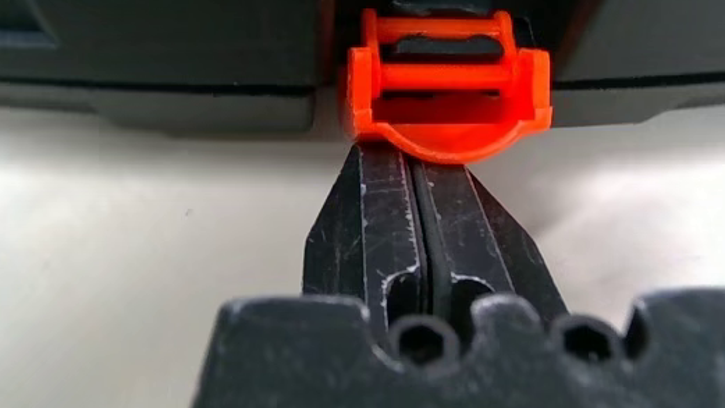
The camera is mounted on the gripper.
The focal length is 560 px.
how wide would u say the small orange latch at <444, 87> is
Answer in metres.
0.028m
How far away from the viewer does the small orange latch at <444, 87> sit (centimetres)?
7.7cm
